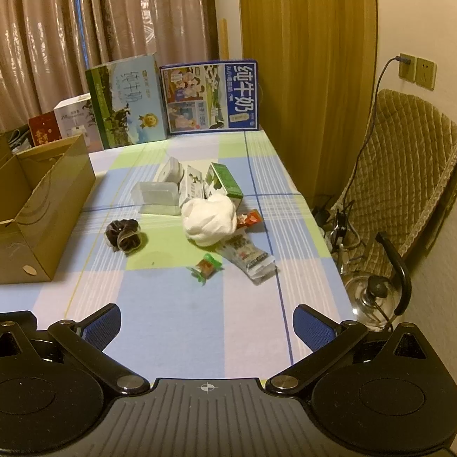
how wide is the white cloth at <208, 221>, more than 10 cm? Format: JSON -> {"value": false}
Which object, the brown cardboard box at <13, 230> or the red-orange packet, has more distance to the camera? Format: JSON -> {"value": "red-orange packet"}
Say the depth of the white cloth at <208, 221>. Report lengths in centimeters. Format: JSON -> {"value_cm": 37.3}
